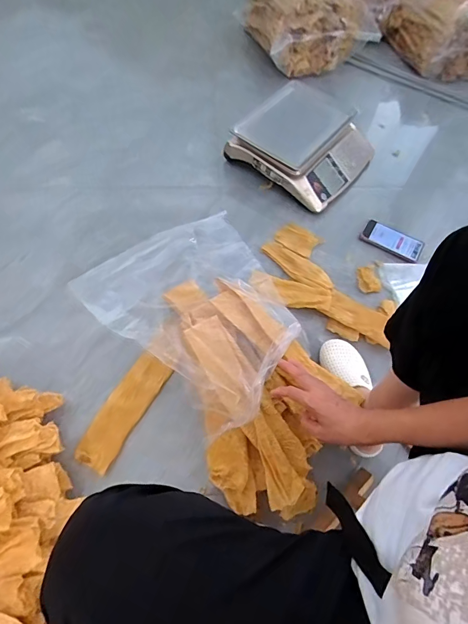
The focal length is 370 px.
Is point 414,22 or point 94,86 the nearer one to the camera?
point 94,86

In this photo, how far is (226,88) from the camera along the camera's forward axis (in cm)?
127.9

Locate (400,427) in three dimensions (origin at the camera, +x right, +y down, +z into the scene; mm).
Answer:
(210, 146, 461)

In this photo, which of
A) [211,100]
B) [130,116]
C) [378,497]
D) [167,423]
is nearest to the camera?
[378,497]

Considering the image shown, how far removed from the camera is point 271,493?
23.92 inches

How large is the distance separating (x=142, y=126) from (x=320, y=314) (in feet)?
2.535

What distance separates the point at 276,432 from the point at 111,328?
1.326 feet

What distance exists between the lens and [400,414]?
18.44 inches

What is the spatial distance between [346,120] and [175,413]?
0.997 meters

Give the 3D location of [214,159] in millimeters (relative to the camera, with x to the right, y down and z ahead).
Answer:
(-59, -468, 1124)

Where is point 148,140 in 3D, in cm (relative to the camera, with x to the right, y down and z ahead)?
(-25.5, -51.0, 108.7)

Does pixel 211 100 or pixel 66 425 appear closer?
pixel 66 425

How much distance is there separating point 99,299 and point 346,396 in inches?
22.67

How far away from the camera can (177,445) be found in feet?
2.360

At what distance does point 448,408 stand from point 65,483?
0.612 metres

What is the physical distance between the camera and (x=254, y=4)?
4.560ft

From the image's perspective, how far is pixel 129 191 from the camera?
98.1 centimetres

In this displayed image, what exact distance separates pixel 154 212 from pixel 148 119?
0.343 metres

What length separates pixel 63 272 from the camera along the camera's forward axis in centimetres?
87.0

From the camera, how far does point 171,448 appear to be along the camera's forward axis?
28.18 inches

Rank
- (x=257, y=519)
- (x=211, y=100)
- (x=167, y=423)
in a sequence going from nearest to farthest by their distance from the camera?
(x=257, y=519), (x=167, y=423), (x=211, y=100)

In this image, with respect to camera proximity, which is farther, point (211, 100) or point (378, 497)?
point (211, 100)

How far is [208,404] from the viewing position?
64.4 centimetres
